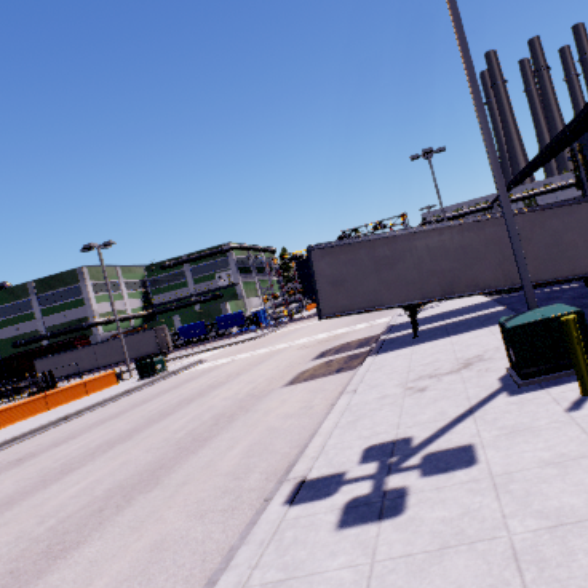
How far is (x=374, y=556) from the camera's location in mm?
4758

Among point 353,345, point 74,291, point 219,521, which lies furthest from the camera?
point 74,291

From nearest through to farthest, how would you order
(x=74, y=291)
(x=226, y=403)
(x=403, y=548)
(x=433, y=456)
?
(x=403, y=548) → (x=433, y=456) → (x=226, y=403) → (x=74, y=291)

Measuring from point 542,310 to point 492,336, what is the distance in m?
5.30

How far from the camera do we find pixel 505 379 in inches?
366

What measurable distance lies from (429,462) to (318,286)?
13.0 meters

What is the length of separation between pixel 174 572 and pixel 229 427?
7.34m

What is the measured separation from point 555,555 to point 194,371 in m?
31.5

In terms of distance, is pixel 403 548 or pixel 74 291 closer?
pixel 403 548

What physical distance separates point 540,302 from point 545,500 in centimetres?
2079

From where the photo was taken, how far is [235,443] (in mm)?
11851

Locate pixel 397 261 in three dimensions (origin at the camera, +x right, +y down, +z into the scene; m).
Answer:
(3.87, -1.20, 18.45)

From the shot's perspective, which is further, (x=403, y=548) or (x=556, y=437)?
(x=556, y=437)

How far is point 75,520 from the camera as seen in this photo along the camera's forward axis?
9806 mm

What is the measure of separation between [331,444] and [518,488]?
3.91 meters

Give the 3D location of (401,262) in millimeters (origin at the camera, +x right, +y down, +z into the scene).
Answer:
(4043, -1142, 18411)

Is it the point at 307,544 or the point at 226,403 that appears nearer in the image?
the point at 307,544

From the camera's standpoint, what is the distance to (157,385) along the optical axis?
1229 inches

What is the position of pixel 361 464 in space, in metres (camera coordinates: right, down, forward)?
(1.00, 2.40, 7.25)

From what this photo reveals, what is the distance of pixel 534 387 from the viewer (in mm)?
8256

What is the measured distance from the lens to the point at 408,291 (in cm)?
1840

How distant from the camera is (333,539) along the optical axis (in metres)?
5.36

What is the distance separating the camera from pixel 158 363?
116 ft
